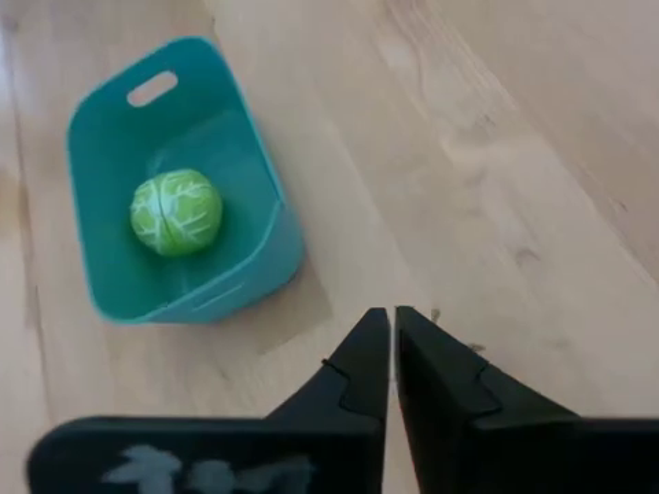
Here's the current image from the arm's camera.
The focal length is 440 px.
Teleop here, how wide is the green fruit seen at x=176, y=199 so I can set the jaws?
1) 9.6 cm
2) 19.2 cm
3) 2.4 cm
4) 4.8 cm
4
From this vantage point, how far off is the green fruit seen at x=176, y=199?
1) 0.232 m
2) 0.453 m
1
